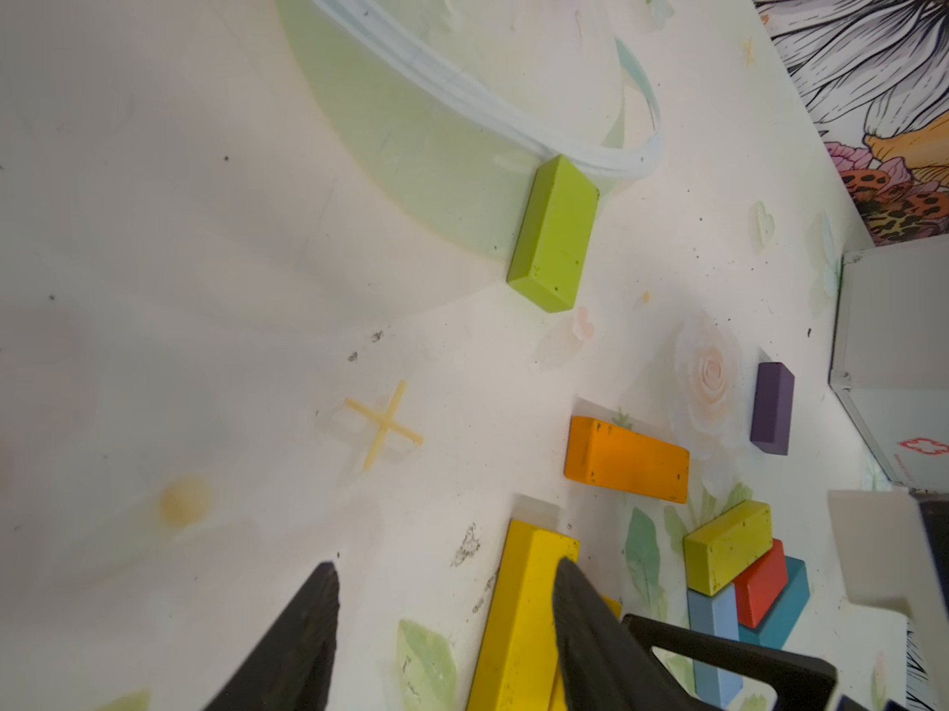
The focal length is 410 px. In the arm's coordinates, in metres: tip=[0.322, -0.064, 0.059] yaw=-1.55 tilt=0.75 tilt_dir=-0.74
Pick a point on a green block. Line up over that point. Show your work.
Green block: pixel (546, 268)
Spot straight below the gripper: (365, 519)
Offset right in the picture ≈ 0.077 m
Offset up in the picture ≈ 0.089 m
Picture right, in the arm's axes = (cos(yaw), sin(yaw)) = (cos(-1.55), sin(-1.55)) = (0.021, -1.000)
Picture up, in the arm's axes = (-sin(yaw), cos(yaw)) = (1.000, 0.021)
Move = offset right × picture right + offset up × picture up = 0.077 × (0.021, -1.000) + 0.089 × (1.000, 0.021) = (0.091, -0.075) m
New position = tip + move = (0.322, -0.064) + (0.091, -0.075) = (0.413, -0.139) m
Distance to move = √(0.091² + (-0.075)²) = 0.118 m
Lined up already (within 0.02 m)? 0.118 ≥ 0.02, so no
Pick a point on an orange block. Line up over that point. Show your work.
Orange block: pixel (615, 459)
Spot straight below the gripper: (365, 519)
Offset right in the picture ≈ 0.120 m
Offset up in the picture ≈ 0.009 m
Picture right, in the arm's axes = (cos(yaw), sin(yaw)) = (cos(-1.55), sin(-1.55)) = (0.021, -1.000)
Picture up, in the arm's axes = (-sin(yaw), cos(yaw)) = (1.000, 0.021)
Move = offset right × picture right + offset up × picture up = 0.120 × (0.021, -1.000) + 0.009 × (1.000, 0.021) = (0.012, -0.120) m
New position = tip + move = (0.322, -0.064) + (0.012, -0.120) = (0.334, -0.184) m
Distance to move = √(0.012² + (-0.120)²) = 0.121 m
Lined up already (within 0.02 m)? 0.121 ≥ 0.02, so no
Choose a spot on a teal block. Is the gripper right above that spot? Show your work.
Teal block: pixel (774, 629)
Spot straight below the gripper: (365, 519)
Offset right in the picture ≈ 0.290 m
Offset up in the picture ≈ -0.118 m
Picture right, in the arm's axes = (cos(yaw), sin(yaw)) = (cos(-1.55), sin(-1.55)) = (0.021, -1.000)
Picture up, in the arm's axes = (-sin(yaw), cos(yaw)) = (1.000, 0.021)
Move = offset right × picture right + offset up × picture up = 0.290 × (0.021, -1.000) + (-0.118) × (1.000, 0.021) = (-0.112, -0.292) m
New position = tip + move = (0.322, -0.064) + (-0.112, -0.292) = (0.210, -0.356) m
Distance to move = √((-0.112)² + (-0.292)²) = 0.313 m
Lined up (within 0.02 m)? 0.313 ≥ 0.02, so no
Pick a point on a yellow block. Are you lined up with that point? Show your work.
Yellow block: pixel (729, 542)
Spot straight below the gripper: (365, 519)
Offset right in the picture ≈ 0.231 m
Offset up in the picture ≈ -0.052 m
Picture right, in the arm's axes = (cos(yaw), sin(yaw)) = (cos(-1.55), sin(-1.55)) = (0.021, -1.000)
Picture up, in the arm's axes = (-sin(yaw), cos(yaw)) = (1.000, 0.021)
Move = offset right × picture right + offset up × picture up = 0.231 × (0.021, -1.000) + (-0.052) × (1.000, 0.021) = (-0.047, -0.232) m
New position = tip + move = (0.322, -0.064) + (-0.047, -0.232) = (0.275, -0.296) m
Distance to move = √((-0.047)² + (-0.232)²) = 0.237 m
Lined up (within 0.02 m)? 0.237 ≥ 0.02, so no
